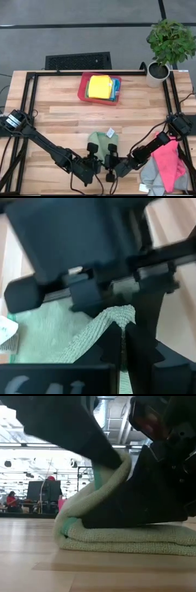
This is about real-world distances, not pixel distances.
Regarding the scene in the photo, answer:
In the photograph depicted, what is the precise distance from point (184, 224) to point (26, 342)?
0.242 meters

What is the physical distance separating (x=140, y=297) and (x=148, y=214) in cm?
16.3

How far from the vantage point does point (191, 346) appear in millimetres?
154

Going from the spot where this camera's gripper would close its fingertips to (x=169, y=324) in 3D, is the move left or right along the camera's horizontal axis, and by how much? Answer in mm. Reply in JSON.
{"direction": "right", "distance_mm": 56}

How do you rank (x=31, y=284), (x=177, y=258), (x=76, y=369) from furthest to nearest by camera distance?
(x=31, y=284)
(x=177, y=258)
(x=76, y=369)

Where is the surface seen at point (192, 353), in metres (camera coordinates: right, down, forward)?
(0.084, 0.051, 0.151)

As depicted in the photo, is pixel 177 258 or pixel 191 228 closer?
pixel 177 258

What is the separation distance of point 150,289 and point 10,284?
0.358ft

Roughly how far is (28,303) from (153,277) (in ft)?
0.310

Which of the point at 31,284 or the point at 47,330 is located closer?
the point at 31,284

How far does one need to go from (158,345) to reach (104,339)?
0.89 inches

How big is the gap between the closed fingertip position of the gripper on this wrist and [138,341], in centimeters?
3.4

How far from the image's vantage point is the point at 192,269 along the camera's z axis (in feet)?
0.587

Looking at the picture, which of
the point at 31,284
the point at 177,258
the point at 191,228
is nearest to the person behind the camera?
the point at 177,258

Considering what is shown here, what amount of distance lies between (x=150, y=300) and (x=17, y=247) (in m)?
0.286

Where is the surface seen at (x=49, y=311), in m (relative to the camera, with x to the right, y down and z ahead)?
(-0.063, 0.020, 0.230)

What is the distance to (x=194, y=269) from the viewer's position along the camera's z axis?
0.178 m

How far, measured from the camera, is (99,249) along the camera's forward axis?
82mm

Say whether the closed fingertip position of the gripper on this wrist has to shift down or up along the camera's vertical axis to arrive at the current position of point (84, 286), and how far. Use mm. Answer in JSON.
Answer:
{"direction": "up", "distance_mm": 27}

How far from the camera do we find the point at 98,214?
0.071 meters

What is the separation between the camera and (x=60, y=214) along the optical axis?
2.93 inches

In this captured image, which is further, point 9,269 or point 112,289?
point 9,269

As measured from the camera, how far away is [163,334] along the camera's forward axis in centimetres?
16.7

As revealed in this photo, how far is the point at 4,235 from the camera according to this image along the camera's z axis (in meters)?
0.355

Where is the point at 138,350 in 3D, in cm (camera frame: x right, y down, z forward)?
(1.6, 2.2, 7.1)

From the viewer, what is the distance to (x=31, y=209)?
3.12 inches

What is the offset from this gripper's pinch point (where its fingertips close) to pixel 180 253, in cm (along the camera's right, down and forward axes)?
(3.9, -4.8, 0.4)
